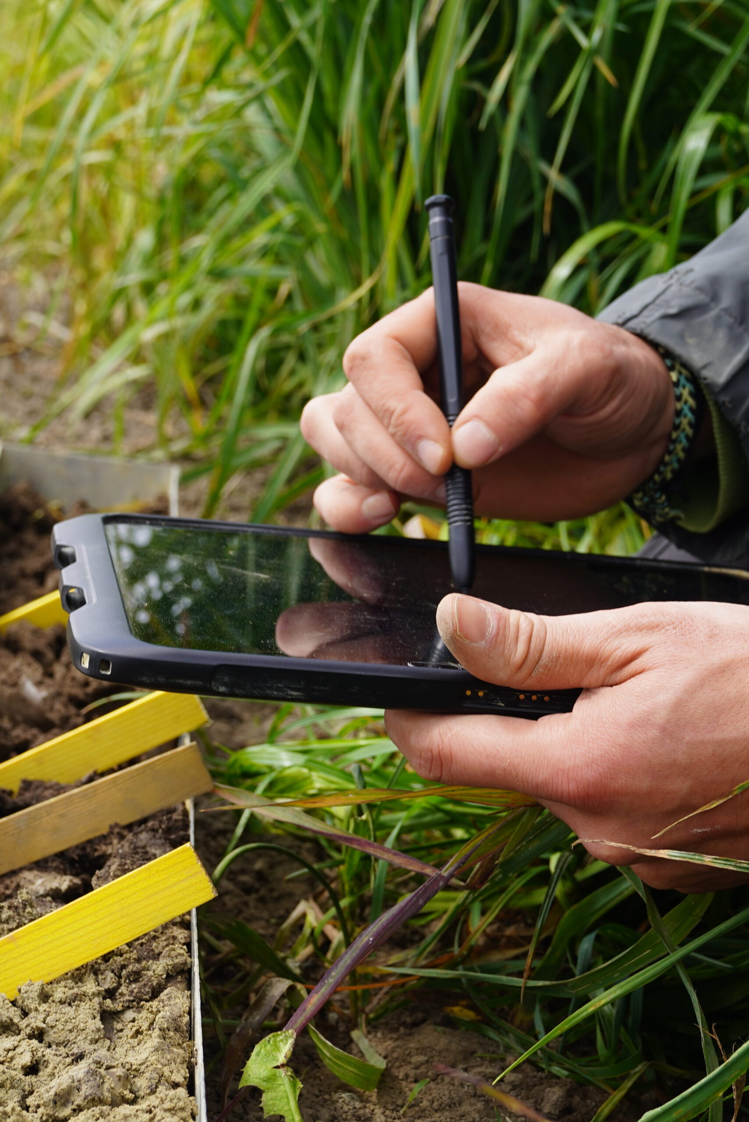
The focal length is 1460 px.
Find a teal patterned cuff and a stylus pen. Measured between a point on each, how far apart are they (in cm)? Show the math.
Teal patterned cuff: pixel (676, 450), depth: about 51.6 cm
Stylus pen: pixel (451, 384), depth: about 45.5 cm
Gap across the image: about 8.4 cm
Depth gap = 51.6 - 45.5 = 6.1 cm
Straight-line distance = sqrt(gap across the image^2 + depth gap^2) = sqrt(8.4^2 + 6.1^2) = 10.4 cm
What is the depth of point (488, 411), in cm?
44.4
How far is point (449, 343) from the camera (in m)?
0.456
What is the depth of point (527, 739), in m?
0.382
